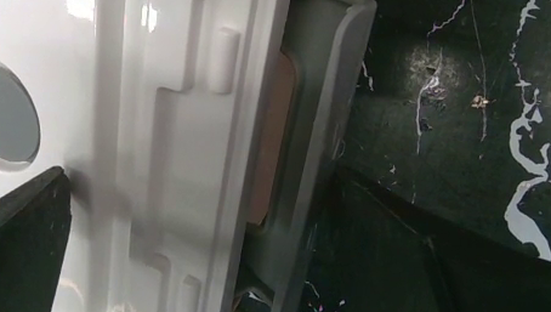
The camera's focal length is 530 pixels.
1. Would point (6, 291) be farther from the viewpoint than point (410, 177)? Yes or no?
No
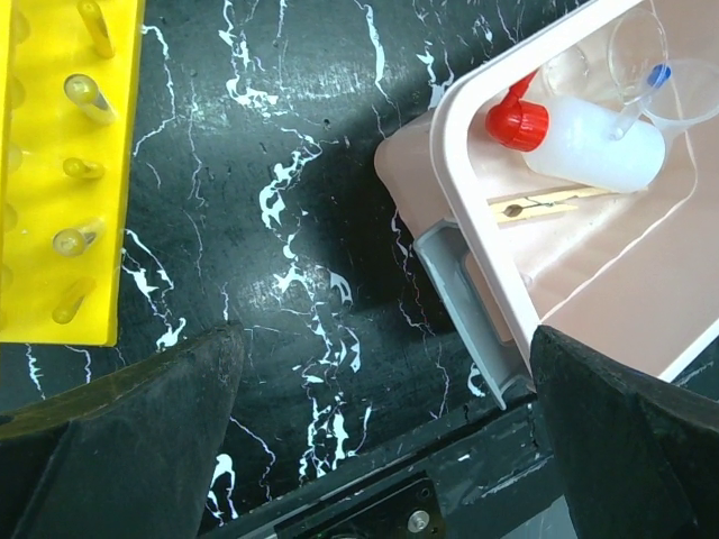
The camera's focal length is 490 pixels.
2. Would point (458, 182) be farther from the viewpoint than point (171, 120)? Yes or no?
No
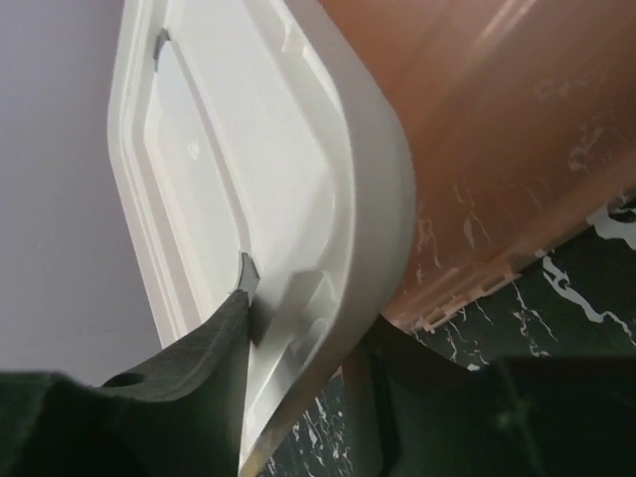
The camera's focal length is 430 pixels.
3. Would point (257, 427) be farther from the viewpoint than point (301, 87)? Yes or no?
Yes
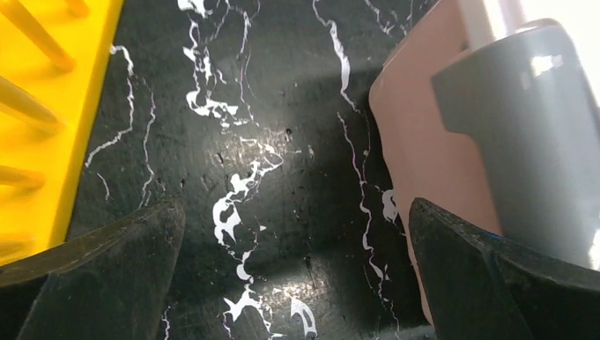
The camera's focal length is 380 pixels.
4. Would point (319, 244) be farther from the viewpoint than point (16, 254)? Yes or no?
Yes
